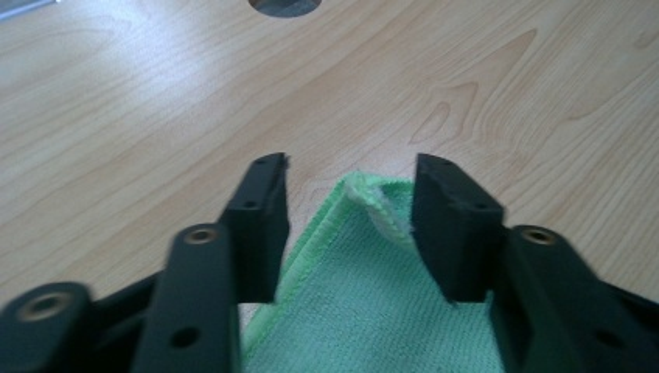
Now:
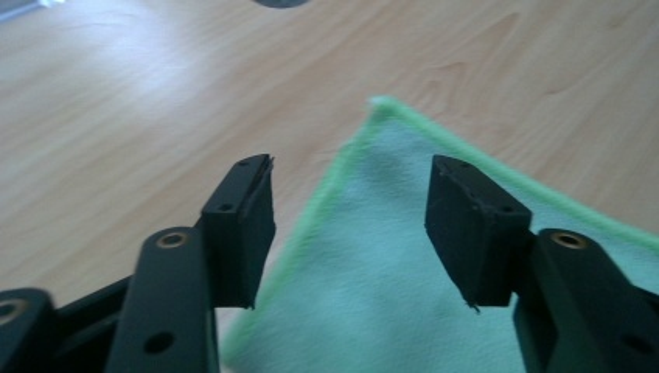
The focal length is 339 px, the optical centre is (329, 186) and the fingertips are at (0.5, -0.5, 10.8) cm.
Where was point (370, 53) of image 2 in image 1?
[376, 70]
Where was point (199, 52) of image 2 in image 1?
[198, 61]
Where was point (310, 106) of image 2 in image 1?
[308, 126]
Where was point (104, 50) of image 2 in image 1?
[111, 48]
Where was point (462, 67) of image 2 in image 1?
[474, 88]
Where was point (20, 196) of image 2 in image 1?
out of view
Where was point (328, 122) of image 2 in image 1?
[327, 144]
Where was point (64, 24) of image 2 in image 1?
[73, 20]
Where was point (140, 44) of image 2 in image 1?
[141, 48]
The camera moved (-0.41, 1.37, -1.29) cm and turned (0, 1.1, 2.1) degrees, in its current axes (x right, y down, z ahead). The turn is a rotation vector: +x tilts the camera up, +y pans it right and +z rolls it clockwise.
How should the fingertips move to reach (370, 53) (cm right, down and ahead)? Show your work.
Match in image 1: (376, 70)
Lens distortion: small
With the camera's turn undone = (376, 70) rotated by (0, -1.1, -2.1) degrees = (365, 69)
Shift in y = 69 - 53 = 16 px
Pixels from centre = 69 - 186 = -117 px
Depth = (focal length * move down - pixels from centre * move ahead) / shift = (339 * 1.37 - (-117) * (-1.29)) / 16 = (464.43 - 150.93) / 16 = 313.5 / 16 = 19.6 cm
Right of the camera = (x - centre x) * depth / focal length = (370 - 329) * 19.6 / 339 = 2.4 cm
Down from the camera = (y - centre y) * depth / focal length = (53 - 186) * 19.6 / 339 = -7.7 cm
From the fingertips = (right, down, depth) - fingertips = (2.4, -7.7, 19.6) - (0.5, -0.5, 10.8) = (1.9, -7.2, 8.8) cm
Between the fingers? no
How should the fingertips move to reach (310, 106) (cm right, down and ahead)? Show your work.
Match in image 1: (308, 126)
Lens distortion: small
With the camera's turn undone = (308, 126) rotated by (0, -1.1, -2.1) degrees = (299, 127)
Shift in y = 127 - 106 = 21 px
Pixels from centre = 127 - 186 = -59 px
Depth = (focal length * move down - pixels from centre * move ahead) / shift = (339 * 1.37 - (-59) * (-1.29)) / 21 = (464.43 - 76.11) / 21 = 388.32 / 21 = 18.5 cm
Right of the camera = (x - centre x) * depth / focal length = (310 - 329) * 18.5 / 339 = -1.0 cm
Down from the camera = (y - centre y) * depth / focal length = (106 - 186) * 18.5 / 339 = -4.4 cm
From the fingertips = (right, down, depth) - fingertips = (-1.0, -4.4, 18.5) - (0.5, -0.5, 10.8) = (-1.5, -3.9, 7.7) cm
Between the fingers? no
